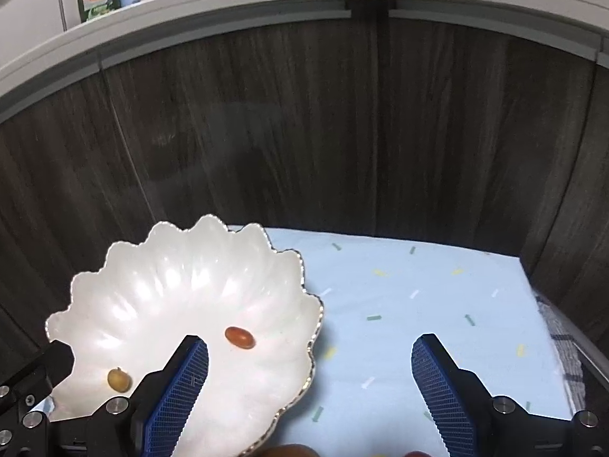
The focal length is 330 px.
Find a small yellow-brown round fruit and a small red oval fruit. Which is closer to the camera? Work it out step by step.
Small yellow-brown round fruit: pixel (119, 379), depth ≈ 26.5 cm
Small red oval fruit: pixel (240, 336), depth ≈ 30.8 cm
Depths: 26.5 < 30.8
Closer to the camera: small yellow-brown round fruit
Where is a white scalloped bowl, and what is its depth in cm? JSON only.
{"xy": [178, 278], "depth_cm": 36.2}
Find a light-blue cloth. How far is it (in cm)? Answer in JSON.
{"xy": [437, 310], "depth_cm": 32.4}
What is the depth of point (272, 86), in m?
0.466
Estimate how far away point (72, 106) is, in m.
0.338
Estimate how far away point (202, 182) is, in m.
0.514
